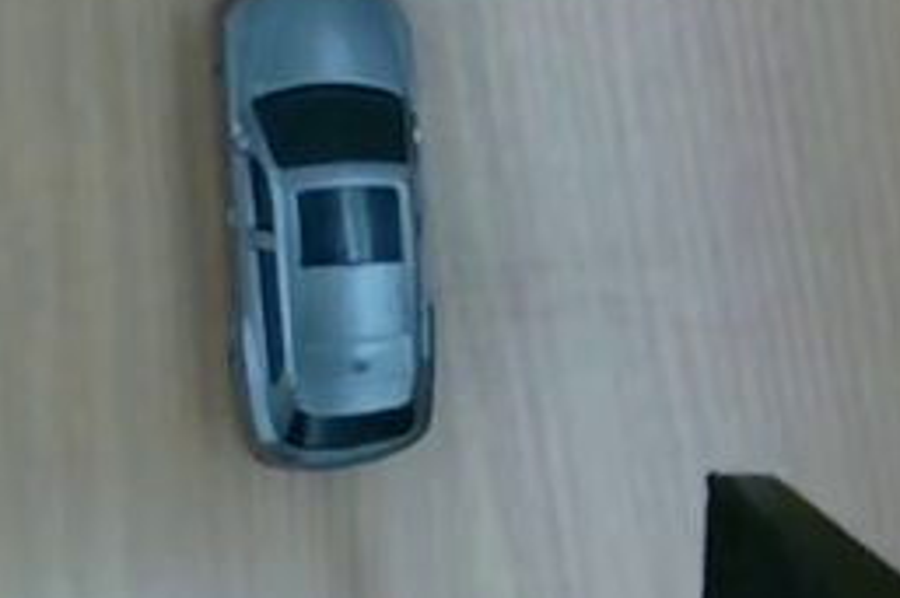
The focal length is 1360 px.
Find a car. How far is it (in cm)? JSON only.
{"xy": [313, 40], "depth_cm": 18.5}
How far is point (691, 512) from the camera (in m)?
0.213
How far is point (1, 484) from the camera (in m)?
0.182
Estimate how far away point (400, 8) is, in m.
0.204
